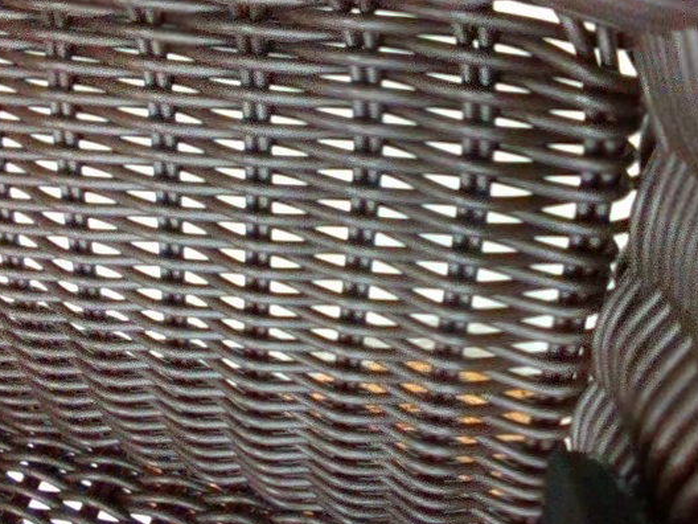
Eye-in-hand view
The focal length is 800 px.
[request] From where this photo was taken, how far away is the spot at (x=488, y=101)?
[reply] Approx. 167 mm.
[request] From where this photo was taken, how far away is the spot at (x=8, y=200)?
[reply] Approx. 221 mm.
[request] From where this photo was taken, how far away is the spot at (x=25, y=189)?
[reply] Approx. 219 mm.
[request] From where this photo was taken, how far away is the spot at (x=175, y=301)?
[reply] Approx. 217 mm.
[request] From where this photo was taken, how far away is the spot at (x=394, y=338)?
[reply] Approx. 200 mm.
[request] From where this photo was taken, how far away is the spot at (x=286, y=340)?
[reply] Approx. 207 mm.
